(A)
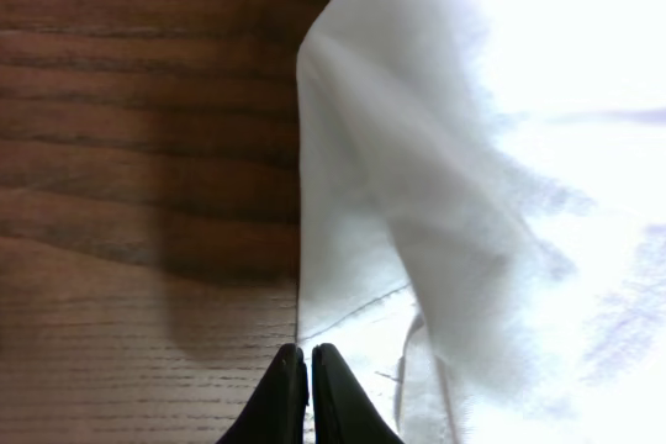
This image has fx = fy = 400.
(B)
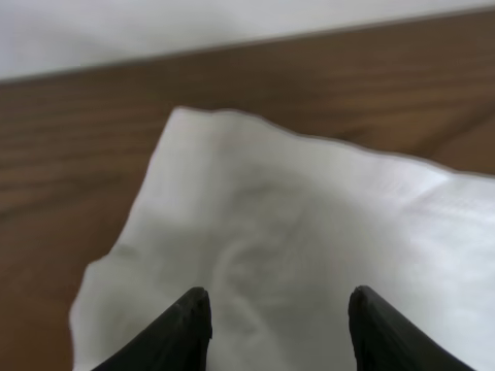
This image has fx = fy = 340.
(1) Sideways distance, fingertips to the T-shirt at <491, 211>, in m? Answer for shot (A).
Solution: The lateral shift required before the jaws line up with the T-shirt at <491, 211> is 0.054 meters to the right.
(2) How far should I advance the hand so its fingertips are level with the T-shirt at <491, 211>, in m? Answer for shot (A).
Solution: Ignoring sideways offset, the T-shirt at <491, 211> is ahead of the fingertips along the tool axis by 0.035 meters.
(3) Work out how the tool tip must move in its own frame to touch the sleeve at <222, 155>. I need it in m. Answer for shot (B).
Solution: The end effector reaches the sleeve at <222, 155> with its fingertips after moving 0.025 meters to the left, 0.020 meters up and 0.066 meters forward.
